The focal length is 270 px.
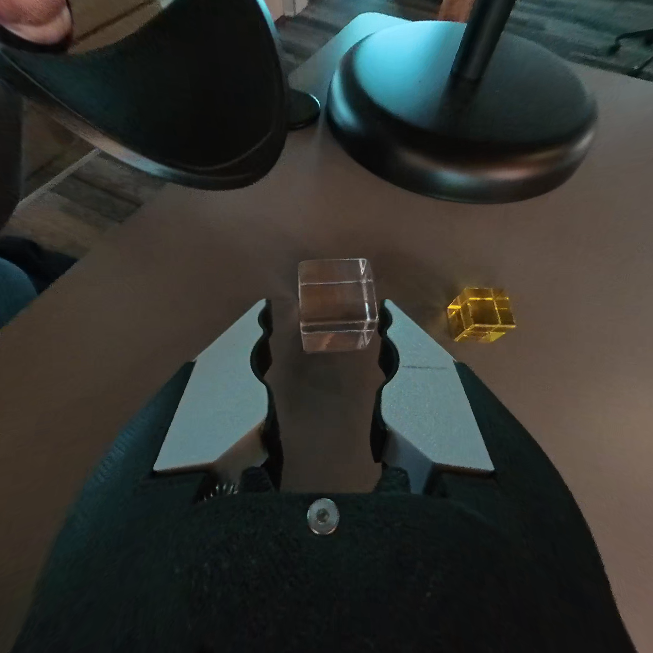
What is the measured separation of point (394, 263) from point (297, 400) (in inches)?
4.55

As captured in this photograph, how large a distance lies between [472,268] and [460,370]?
13.3 cm

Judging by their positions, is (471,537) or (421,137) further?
(421,137)

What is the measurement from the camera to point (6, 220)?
326 mm

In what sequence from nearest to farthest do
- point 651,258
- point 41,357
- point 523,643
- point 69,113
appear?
1. point 523,643
2. point 69,113
3. point 41,357
4. point 651,258

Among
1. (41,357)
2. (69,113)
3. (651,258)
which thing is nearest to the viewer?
(69,113)

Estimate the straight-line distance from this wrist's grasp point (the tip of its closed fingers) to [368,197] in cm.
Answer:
11.9

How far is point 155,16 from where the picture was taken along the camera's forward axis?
118 mm

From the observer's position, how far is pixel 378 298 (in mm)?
182

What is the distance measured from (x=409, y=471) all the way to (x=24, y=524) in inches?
6.94

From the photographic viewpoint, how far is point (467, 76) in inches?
9.32

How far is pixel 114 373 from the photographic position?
155 mm

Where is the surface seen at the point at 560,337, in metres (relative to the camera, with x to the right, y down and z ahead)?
(0.148, 0.007, 0.173)

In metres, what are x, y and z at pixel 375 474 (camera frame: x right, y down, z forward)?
(0.025, 0.075, 0.138)

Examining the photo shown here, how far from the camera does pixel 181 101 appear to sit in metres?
0.116

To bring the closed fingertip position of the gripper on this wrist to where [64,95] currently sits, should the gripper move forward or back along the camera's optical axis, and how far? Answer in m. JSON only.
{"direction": "back", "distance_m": 0.057}

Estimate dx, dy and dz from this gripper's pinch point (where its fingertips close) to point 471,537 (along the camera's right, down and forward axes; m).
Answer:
(0.025, 0.050, -0.106)

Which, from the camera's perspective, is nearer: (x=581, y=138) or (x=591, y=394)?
(x=591, y=394)

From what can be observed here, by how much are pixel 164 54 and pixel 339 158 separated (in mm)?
152

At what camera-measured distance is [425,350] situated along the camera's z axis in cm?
9.7

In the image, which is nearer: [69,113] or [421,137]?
[69,113]

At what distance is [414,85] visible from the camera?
23.5 cm

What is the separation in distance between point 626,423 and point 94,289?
32.7 cm

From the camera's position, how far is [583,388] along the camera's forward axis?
160 millimetres

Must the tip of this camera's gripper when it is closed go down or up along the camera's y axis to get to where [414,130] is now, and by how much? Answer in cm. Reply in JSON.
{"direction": "up", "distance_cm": 13.8}

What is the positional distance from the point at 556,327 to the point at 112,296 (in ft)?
0.938

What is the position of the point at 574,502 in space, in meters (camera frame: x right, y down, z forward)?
(0.050, 0.036, 0.056)
